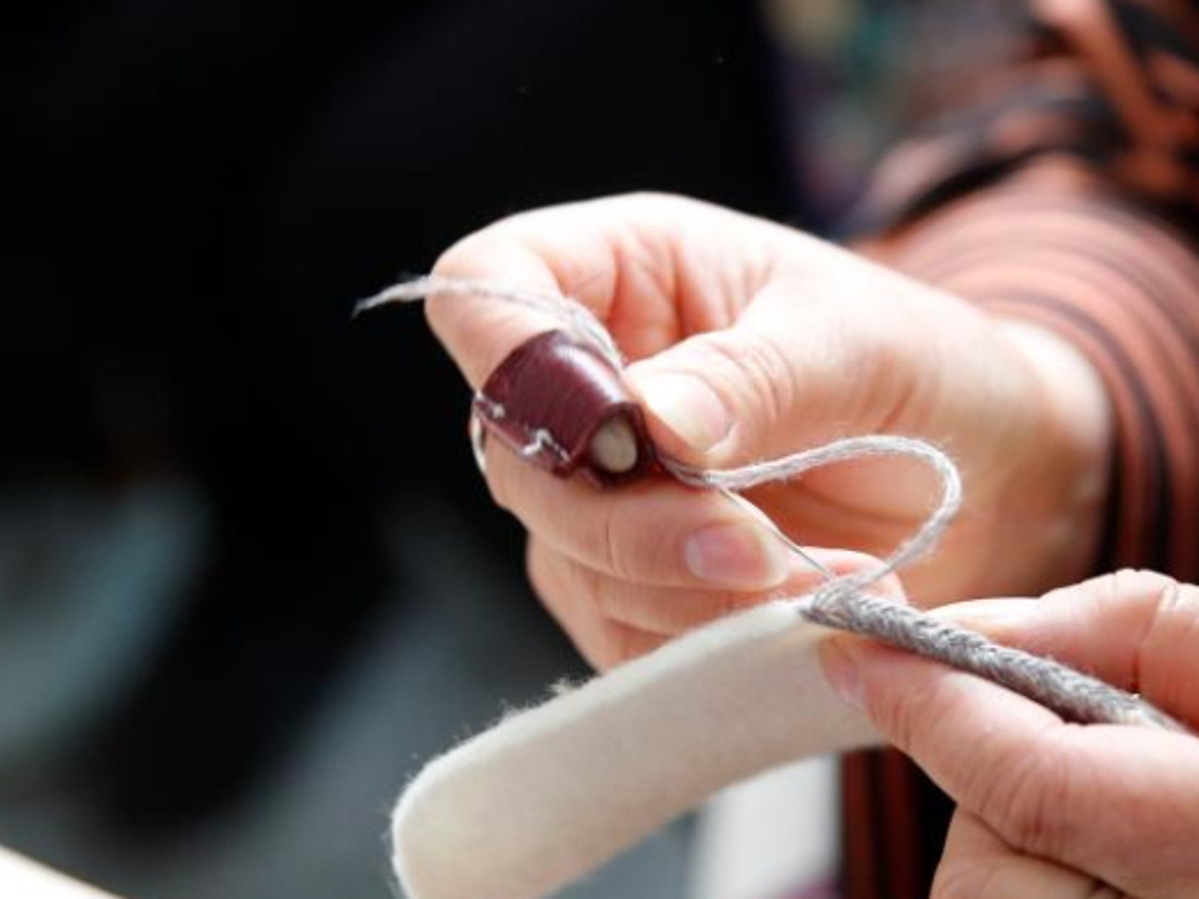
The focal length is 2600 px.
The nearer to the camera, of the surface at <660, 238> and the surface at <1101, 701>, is the surface at <1101, 701>.
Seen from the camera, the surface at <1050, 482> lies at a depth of 46.5 cm.
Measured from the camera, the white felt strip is 39.7 cm away.
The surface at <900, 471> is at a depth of 40.0 cm.
